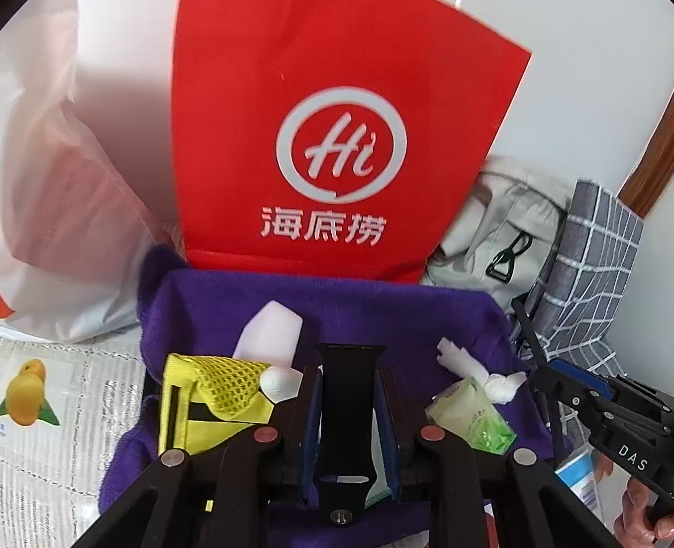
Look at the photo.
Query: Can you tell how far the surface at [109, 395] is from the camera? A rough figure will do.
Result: 7in
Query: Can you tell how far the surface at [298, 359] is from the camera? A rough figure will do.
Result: 10in
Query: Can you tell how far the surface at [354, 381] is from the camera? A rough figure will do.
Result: 5in
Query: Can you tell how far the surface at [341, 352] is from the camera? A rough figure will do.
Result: 5in
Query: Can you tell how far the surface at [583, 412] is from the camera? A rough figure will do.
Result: 5in
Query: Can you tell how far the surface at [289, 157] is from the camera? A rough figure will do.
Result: 7in
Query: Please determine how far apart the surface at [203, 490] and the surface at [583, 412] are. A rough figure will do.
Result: 8in
